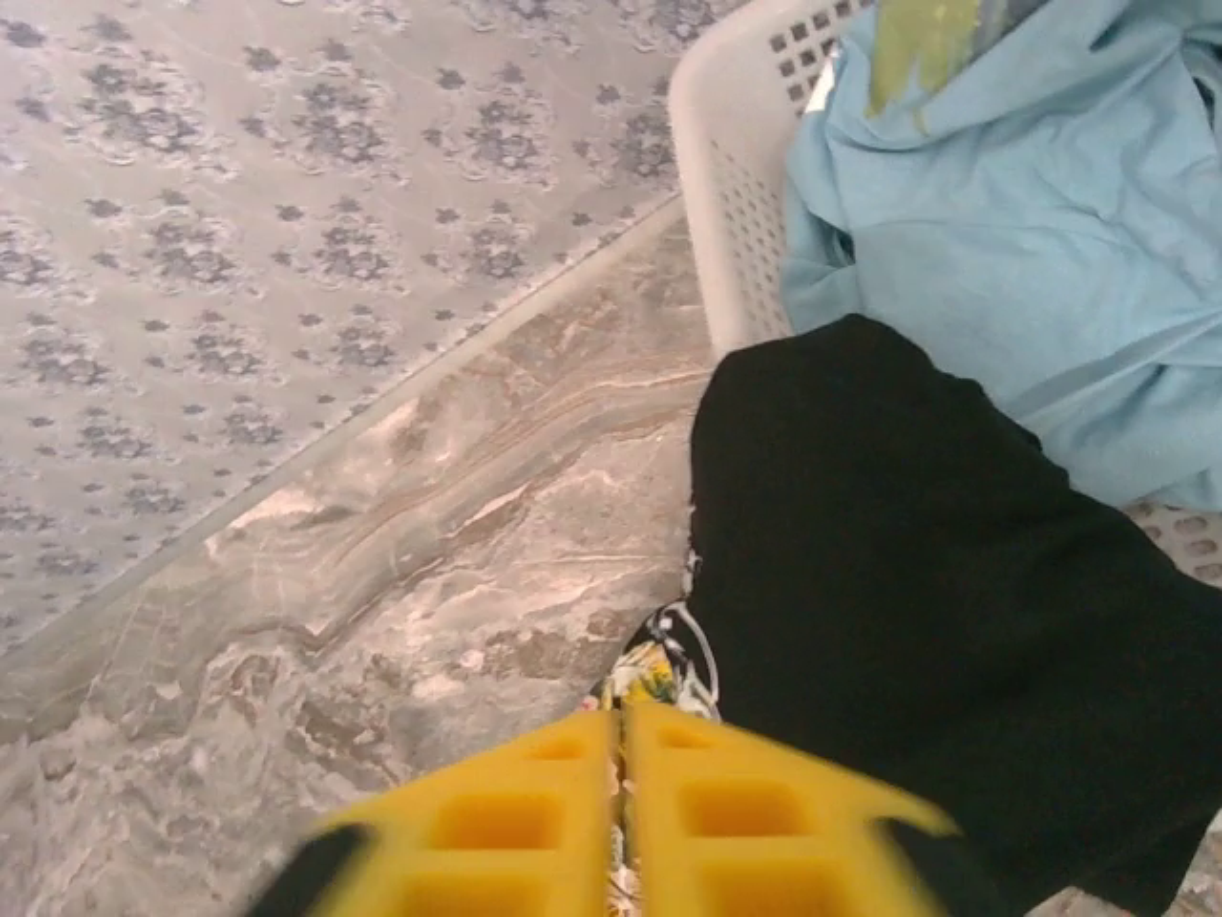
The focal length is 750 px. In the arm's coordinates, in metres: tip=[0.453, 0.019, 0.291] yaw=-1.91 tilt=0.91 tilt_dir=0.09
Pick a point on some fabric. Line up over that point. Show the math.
Fabric: pixel (1020, 214)
Where the gripper would land: (855, 734)
Error right in the picture: about 0.078 m
Error up in the picture: about 0.195 m
Picture right, in the arm's axes = (cos(yaw), sin(yaw)) = (cos(-1.91), sin(-1.91)) = (-0.333, -0.943)
Picture up, in the arm's axes = (-sin(yaw), cos(yaw)) = (0.943, -0.333)
Move = error right * picture right + error up * picture up = 0.078 * (-0.333, -0.943) + 0.195 * (0.943, -0.333) = (0.158, -0.138) m
New position = tip + move = (0.453, 0.019) + (0.158, -0.138) = (0.611, -0.119) m
Length of the move = sqrt(0.158^2 + (-0.138)^2) = 0.210 m
Lined up to begin with (within 0.02 m)? 0.210 >= 0.02, so no
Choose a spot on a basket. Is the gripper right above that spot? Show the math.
Basket: pixel (745, 81)
Where the gripper would land: (855, 734)
Error right in the picture: about -0.021 m
Error up in the picture: about 0.290 m
Picture right, in the arm's axes = (cos(yaw), sin(yaw)) = (cos(-1.91), sin(-1.91)) = (-0.333, -0.943)
Picture up, in the arm's axes = (-sin(yaw), cos(yaw)) = (0.943, -0.333)
Move = error right * picture right + error up * picture up = -0.021 * (-0.333, -0.943) + 0.290 * (0.943, -0.333) = (0.280, -0.077) m
New position = tip + move = (0.453, 0.019) + (0.280, -0.077) = (0.733, -0.058) m
Length of the move = sqrt(0.280^2 + (-0.077)^2) = 0.290 m
Lined up (within 0.02 m)? 0.290 >= 0.02, so no
